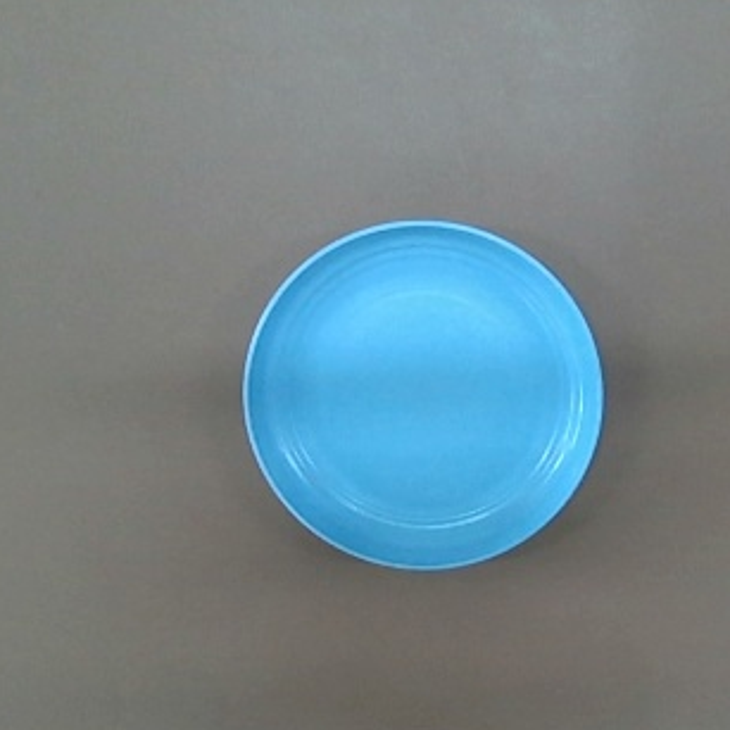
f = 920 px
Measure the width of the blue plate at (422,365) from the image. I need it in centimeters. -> 19.4
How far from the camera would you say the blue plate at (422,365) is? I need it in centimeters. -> 51.9
